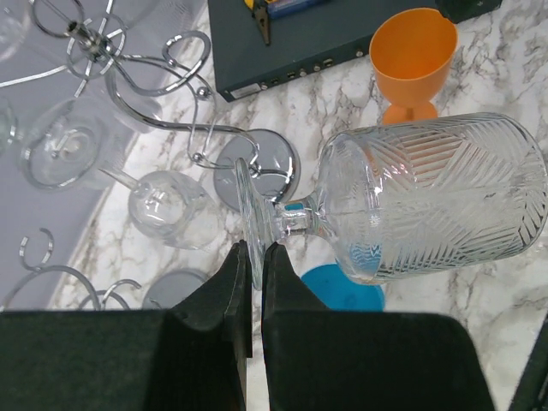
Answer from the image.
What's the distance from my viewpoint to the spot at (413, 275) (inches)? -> 5.3
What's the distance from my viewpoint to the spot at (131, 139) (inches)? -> 26.5
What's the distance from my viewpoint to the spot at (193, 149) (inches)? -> 24.1
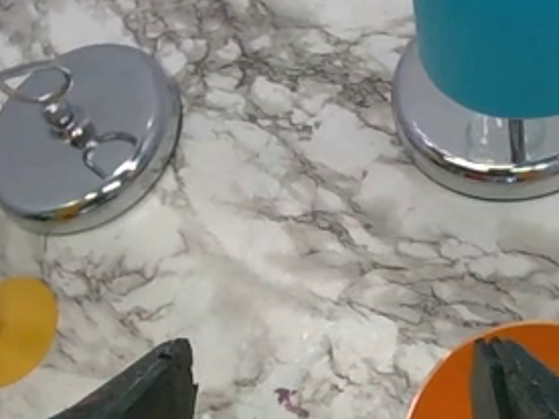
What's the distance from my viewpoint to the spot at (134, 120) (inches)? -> 21.5
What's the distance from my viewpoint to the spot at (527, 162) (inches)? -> 16.7
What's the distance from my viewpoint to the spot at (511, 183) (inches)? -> 16.8
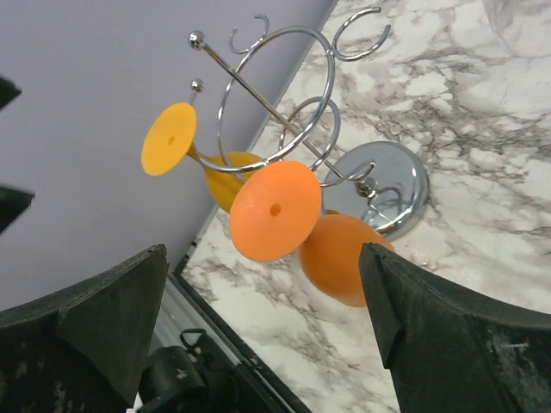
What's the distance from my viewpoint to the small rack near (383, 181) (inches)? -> 17.4
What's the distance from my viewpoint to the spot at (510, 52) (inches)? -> 16.6
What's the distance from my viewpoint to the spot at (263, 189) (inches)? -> 9.6
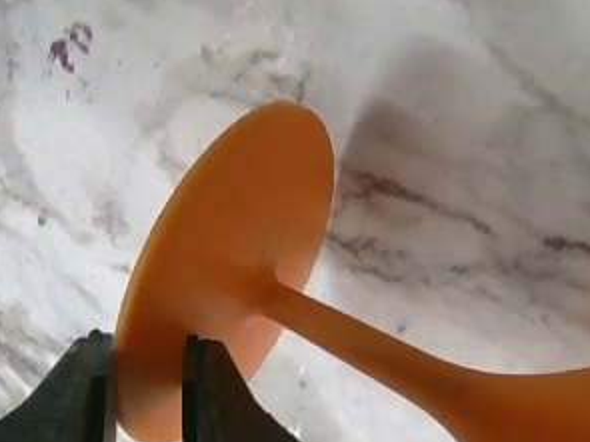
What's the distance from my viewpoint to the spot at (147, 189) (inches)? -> 8.9
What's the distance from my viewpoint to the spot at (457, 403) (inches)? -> 5.5
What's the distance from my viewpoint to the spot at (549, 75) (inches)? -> 5.9
